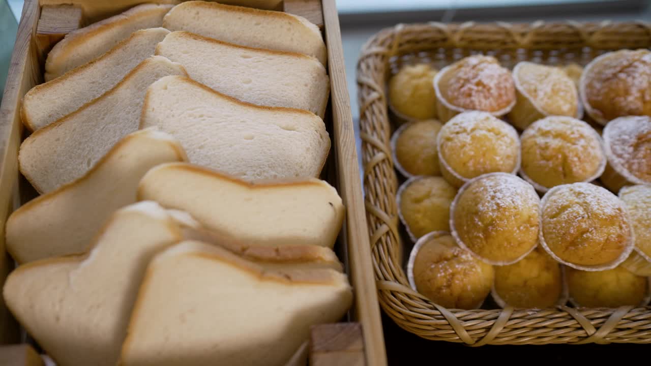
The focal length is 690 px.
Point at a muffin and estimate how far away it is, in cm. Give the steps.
Pixel: (585, 226)
Opposite edges: (542, 197), (627, 256)
Size in the image = sqrt((627 - 542)^2 + (256 - 197)^2) = 103 px
True size: about 7.0 cm
Distance from the camera = focal length * true size / size in the image = 690 * 7.0 / 103 = 46.9 cm
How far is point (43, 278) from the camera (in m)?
0.39
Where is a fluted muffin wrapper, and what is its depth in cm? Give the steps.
Pixel: (579, 266)
Opposite edges: (540, 219), (621, 262)
Size in the image = sqrt((621 - 540)^2 + (262 - 219)^2) = 92 px
True size: about 6.2 cm
Distance from the camera = focal length * true size / size in the image = 690 * 6.2 / 92 = 46.5 cm
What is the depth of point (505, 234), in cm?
46.8
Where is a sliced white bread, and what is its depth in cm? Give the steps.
Pixel: (249, 206)
Opposite edges: (140, 184), (341, 223)
Size in the image = sqrt((341 - 140)^2 + (223 - 184)^2) = 205 px
True size: about 12.0 cm
Distance from the camera = focal length * true size / size in the image = 690 * 12.0 / 205 = 40.4 cm
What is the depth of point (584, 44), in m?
0.60
